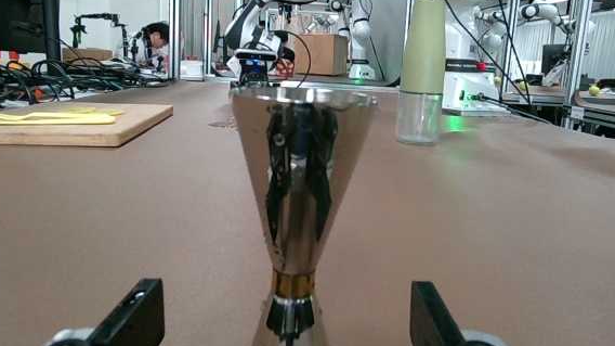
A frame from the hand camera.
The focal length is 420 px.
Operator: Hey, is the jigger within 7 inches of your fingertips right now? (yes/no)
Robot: Yes.
